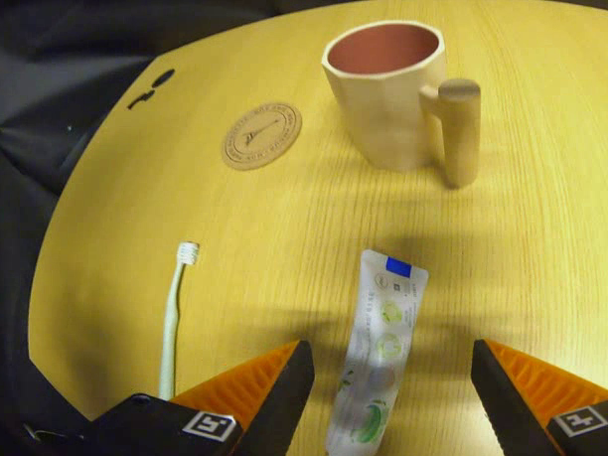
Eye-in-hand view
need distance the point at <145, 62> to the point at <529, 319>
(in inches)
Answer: approximately 35.0 inches
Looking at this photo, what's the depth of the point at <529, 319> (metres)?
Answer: approximately 0.151 metres
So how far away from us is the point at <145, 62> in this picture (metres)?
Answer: approximately 0.627 metres
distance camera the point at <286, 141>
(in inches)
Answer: approximately 11.7 inches
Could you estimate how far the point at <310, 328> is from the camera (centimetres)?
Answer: approximately 20.9 centimetres
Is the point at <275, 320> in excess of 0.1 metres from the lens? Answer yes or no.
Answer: yes
